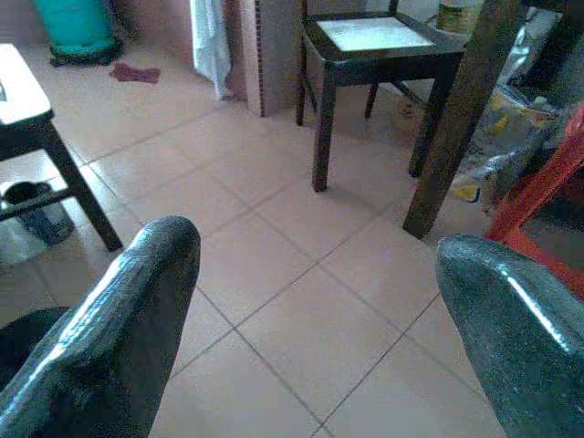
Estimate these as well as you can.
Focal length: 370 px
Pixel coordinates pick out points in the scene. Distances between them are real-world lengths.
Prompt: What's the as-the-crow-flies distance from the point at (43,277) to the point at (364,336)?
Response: About 799 mm.

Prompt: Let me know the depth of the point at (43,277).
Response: About 914 mm.

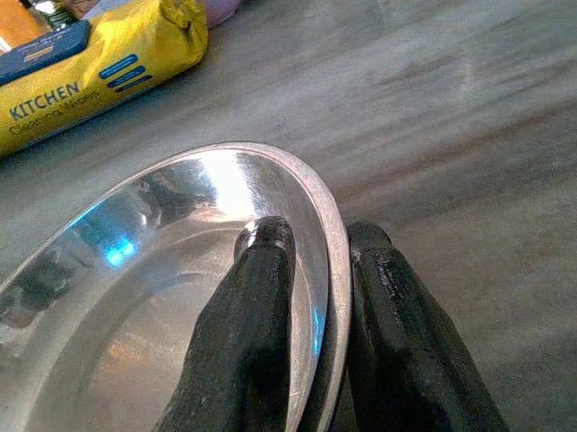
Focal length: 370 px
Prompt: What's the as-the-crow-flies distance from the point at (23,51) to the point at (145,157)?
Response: About 219 mm.

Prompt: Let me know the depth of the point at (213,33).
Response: About 325 mm.

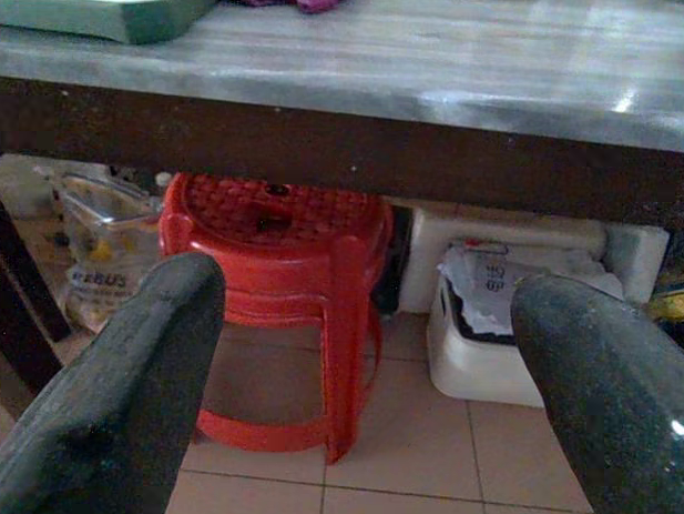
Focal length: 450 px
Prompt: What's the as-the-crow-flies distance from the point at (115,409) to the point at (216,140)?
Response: About 252 mm.

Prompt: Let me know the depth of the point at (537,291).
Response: About 94 mm.

